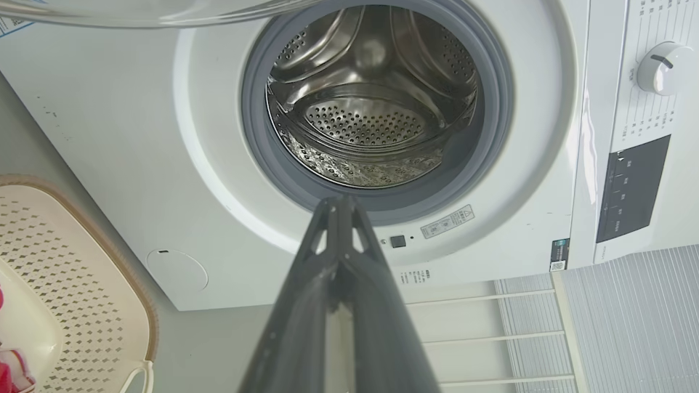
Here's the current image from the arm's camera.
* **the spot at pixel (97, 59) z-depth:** 16.6 inches.
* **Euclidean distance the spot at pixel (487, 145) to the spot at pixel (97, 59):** 19.8 inches.
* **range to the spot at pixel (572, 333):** 67.2 inches.
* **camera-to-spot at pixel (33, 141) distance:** 19.7 inches.
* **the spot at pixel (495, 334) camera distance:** 72.6 inches.
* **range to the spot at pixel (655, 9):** 14.2 inches.
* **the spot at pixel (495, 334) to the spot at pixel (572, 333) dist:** 13.6 inches.
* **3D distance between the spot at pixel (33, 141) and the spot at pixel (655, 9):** 31.7 inches.
